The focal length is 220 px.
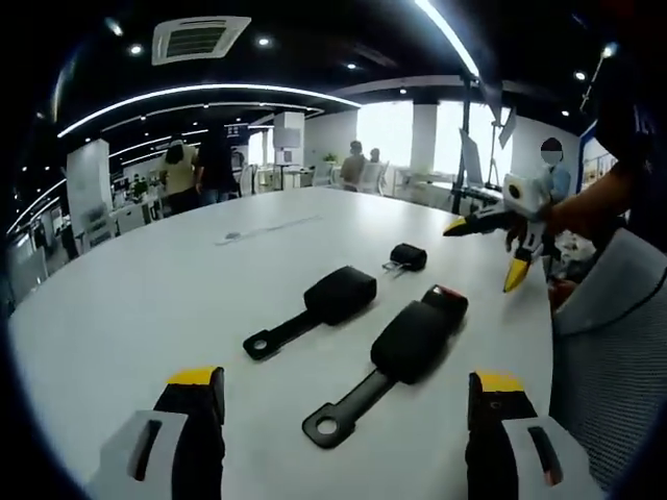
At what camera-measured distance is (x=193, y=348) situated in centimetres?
16.4

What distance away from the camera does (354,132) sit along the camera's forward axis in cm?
480.5

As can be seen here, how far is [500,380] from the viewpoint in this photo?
0.075 meters

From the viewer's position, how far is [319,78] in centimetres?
329.9

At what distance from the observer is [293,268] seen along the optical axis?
313 millimetres

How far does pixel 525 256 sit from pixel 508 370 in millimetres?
160

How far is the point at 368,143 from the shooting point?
15.362 feet

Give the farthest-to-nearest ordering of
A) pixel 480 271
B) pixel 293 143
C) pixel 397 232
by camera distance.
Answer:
pixel 293 143 → pixel 397 232 → pixel 480 271

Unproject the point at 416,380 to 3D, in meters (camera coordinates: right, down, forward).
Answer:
(0.060, 0.092, 0.155)

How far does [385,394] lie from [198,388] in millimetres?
130

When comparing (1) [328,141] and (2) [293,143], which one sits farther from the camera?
(1) [328,141]

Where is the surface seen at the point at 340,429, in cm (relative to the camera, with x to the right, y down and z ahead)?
(-0.1, 10.6, 11.5)

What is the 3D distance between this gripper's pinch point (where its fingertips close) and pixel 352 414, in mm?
43

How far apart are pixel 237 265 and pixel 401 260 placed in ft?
0.826

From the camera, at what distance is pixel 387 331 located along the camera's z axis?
17.5 cm

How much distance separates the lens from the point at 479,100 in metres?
2.568

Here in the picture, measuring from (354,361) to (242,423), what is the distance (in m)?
0.104

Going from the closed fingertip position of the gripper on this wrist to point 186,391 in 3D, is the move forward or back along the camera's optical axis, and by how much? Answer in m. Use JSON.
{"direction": "back", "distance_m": 0.052}

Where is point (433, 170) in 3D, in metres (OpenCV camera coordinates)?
(1.847, -1.961, 3.931)

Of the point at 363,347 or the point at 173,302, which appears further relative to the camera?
the point at 173,302

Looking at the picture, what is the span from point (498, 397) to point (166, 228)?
2.495ft

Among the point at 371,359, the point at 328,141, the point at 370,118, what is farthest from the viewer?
the point at 328,141

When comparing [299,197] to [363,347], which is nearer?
[363,347]

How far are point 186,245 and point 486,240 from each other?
70.3 cm

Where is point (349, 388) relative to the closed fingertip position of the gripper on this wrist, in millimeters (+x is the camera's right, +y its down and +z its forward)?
(2, 33, 34)

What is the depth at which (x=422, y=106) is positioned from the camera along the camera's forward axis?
3.498m

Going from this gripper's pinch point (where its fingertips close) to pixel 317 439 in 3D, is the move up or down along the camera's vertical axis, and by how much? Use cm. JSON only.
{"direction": "down", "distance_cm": 5.1}
